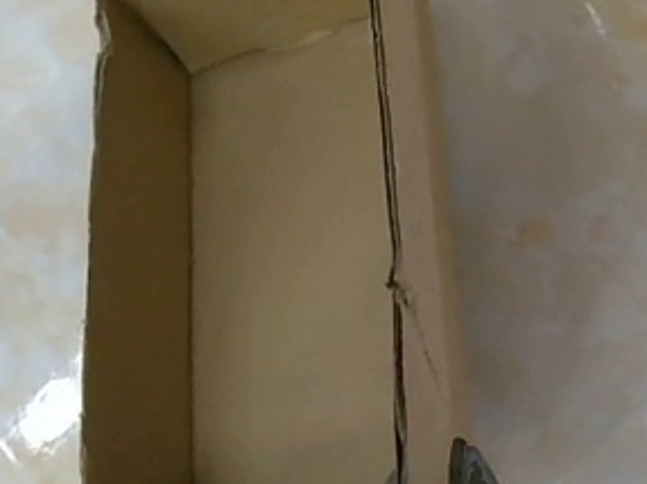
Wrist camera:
[request] Which is nearer in depth, pixel (x=304, y=28) or pixel (x=485, y=417)?
[reply] pixel (x=485, y=417)
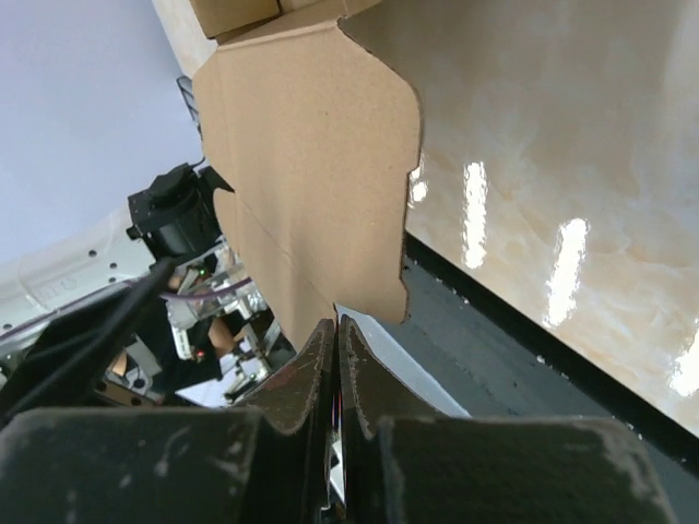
[request] Which is nearer in depth, pixel (x=33, y=67) or pixel (x=267, y=141)?
[reply] pixel (x=267, y=141)
